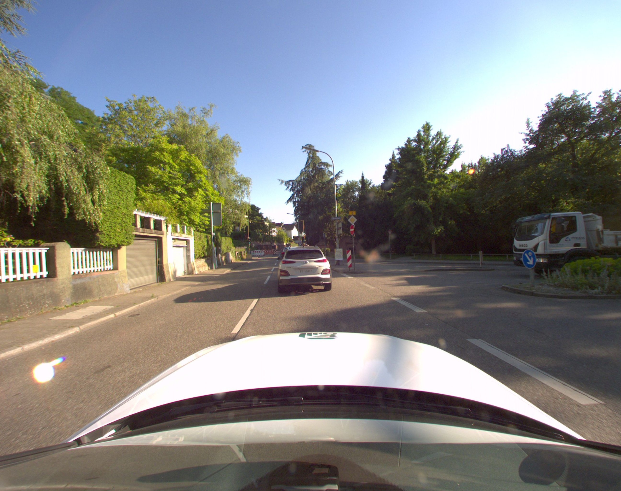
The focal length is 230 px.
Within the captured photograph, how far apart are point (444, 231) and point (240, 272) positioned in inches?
944

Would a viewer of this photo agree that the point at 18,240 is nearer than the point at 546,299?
No

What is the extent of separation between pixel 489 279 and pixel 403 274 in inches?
143

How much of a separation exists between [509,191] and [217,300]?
76.1ft

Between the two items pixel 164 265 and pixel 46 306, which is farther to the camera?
pixel 164 265

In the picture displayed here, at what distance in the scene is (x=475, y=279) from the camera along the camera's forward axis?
9873 millimetres

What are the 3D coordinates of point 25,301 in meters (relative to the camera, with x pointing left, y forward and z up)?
(7.12, 5.72, -1.39)

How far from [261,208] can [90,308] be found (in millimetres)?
67803

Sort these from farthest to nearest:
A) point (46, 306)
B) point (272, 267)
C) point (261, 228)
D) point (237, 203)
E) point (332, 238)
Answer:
point (261, 228), point (332, 238), point (237, 203), point (272, 267), point (46, 306)

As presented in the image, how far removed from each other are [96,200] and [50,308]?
10.0ft

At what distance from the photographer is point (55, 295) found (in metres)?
6.41

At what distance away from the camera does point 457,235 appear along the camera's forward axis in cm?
2488

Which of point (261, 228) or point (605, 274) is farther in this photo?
point (261, 228)

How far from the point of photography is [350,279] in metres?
10.5

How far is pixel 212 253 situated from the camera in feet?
68.3

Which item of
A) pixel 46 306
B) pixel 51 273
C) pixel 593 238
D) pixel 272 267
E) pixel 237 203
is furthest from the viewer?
pixel 237 203

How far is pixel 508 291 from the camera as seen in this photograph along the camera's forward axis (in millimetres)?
7245

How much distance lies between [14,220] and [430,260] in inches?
1059

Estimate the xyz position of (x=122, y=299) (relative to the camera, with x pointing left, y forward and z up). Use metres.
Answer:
(6.21, 7.50, -1.77)

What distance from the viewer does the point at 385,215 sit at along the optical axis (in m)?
25.7

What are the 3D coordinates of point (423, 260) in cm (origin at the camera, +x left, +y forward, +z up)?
(-1058, 2267, -158)

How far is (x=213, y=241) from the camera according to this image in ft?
63.3

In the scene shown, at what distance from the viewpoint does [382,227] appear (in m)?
26.0
